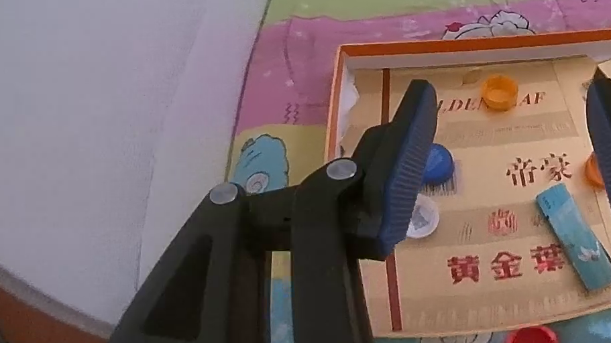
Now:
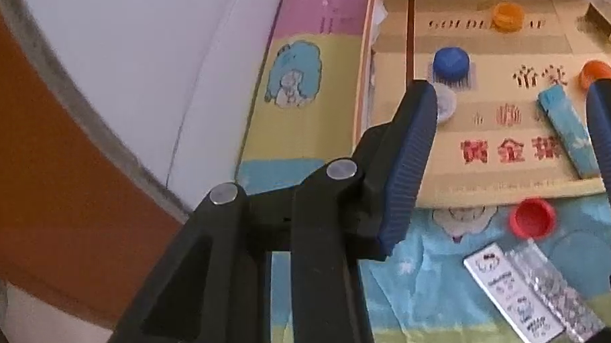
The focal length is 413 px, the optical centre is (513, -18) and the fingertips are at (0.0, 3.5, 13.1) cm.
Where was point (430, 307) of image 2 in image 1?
out of view
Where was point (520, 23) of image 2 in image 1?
[514, 98]
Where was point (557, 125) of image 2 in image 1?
[559, 232]
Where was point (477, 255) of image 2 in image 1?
out of view
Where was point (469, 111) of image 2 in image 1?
[455, 221]
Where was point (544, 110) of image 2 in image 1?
[544, 215]
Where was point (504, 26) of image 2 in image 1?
[495, 105]
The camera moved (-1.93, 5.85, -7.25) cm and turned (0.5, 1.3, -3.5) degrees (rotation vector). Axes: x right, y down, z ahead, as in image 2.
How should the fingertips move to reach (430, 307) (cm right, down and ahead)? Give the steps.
Match in image 1: out of view, so can't triangulate
Depth by eye ≈ 19.1 cm
Right of the camera ≈ -5.1 cm
Down from the camera ≈ 19.9 cm
From the fingertips = (right, down, depth) − fingertips = (-5.1, 19.9, 19.1) − (0.0, 3.5, 13.1) = (-5.1, 16.4, 6.0) cm
Between the fingers? no
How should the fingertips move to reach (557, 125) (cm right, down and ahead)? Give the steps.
Match in image 1: (559, 232)
Lens distortion: too large to triangulate
Depth by eye ≈ 30.7 cm
Right of the camera ≈ 3.4 cm
Down from the camera ≈ 11.1 cm
From the fingertips = (right, down, depth) − fingertips = (3.4, 11.1, 30.7) − (0.0, 3.5, 13.1) = (3.4, 7.6, 17.6) cm
Between the fingers? no
